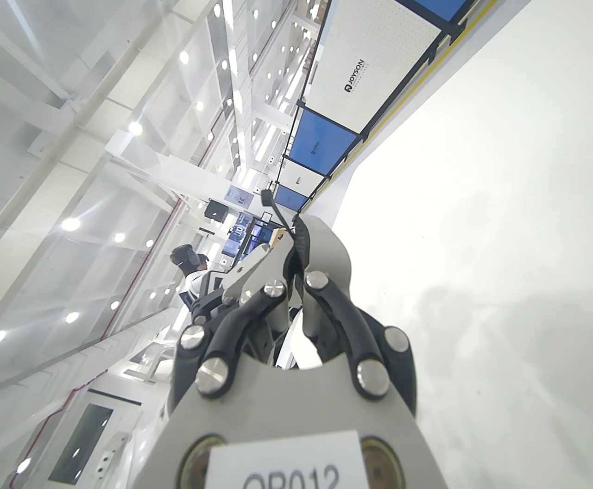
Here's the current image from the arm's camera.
depth of pixel x=393, y=313
Use cm. Number only. 25
Please report the distance between the lens and pixel x=256, y=160. Use cm. Number only. 591
Measure how far pixel x=263, y=116 and pixel x=256, y=160 are from each other. Use cm. Number only. 117
how far pixel x=323, y=126 from pixel x=186, y=149
Use cm. Number only. 344
Estimate the distance between the camera and pixel x=323, y=126. Use cm. Number only. 307
please estimate depth for pixel x=514, y=103
Use cm. Number only. 22
